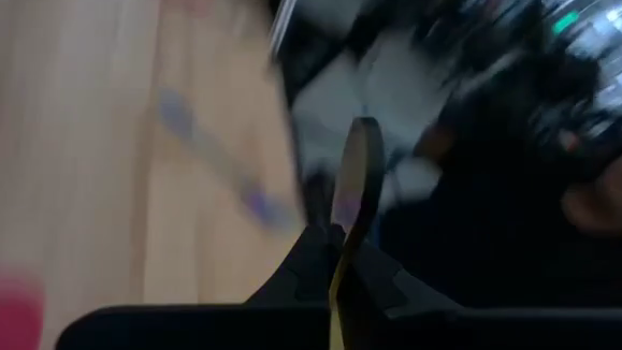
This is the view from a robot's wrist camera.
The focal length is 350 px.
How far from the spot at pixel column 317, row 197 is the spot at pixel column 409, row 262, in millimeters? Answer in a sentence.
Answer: The direct distance between the spot at pixel column 409, row 262 and the spot at pixel column 317, row 197 works out to 316 mm.
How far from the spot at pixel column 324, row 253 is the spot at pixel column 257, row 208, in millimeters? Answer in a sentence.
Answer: The direct distance between the spot at pixel column 257, row 208 and the spot at pixel column 324, row 253 works out to 335 mm.
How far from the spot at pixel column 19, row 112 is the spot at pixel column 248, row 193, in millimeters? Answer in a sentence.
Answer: The direct distance between the spot at pixel column 248, row 193 and the spot at pixel column 19, row 112 works out to 226 mm.
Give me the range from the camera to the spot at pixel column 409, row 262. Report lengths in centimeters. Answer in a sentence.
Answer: Measured from the camera, the spot at pixel column 409, row 262 is 66.5 cm away.
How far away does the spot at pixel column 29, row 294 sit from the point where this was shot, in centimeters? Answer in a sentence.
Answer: The distance from the camera to the spot at pixel column 29, row 294 is 22.7 cm.
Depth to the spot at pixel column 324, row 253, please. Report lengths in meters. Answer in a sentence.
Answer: The camera is separated from the spot at pixel column 324, row 253 by 0.082 m.
